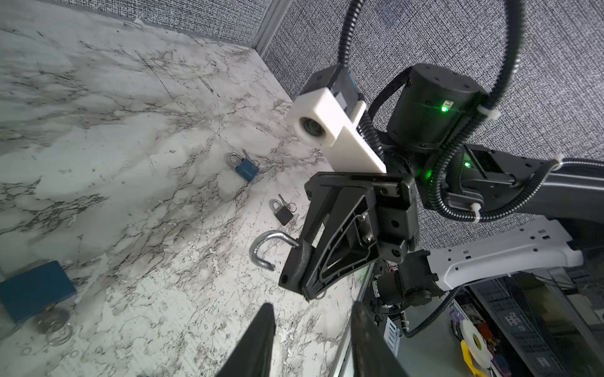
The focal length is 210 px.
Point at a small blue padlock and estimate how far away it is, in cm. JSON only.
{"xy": [246, 168], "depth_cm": 41.2}
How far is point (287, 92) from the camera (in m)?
0.777
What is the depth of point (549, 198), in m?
0.239
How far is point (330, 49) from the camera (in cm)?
66.1
